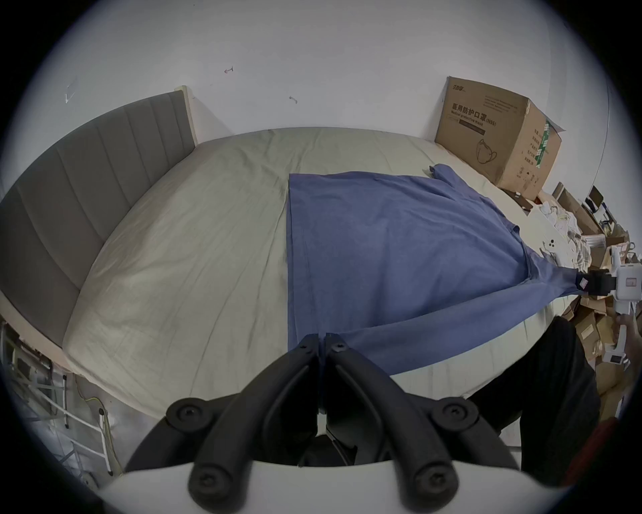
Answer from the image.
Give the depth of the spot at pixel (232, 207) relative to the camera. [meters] 0.365 meters.
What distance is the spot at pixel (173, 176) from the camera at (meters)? 0.523 meters.
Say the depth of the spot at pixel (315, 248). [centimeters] 28.9 centimeters.
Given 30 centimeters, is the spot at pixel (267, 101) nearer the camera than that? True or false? False.
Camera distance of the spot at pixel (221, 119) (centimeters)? 78.0 centimeters.
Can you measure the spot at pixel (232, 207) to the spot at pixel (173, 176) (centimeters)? 43.4 centimeters.
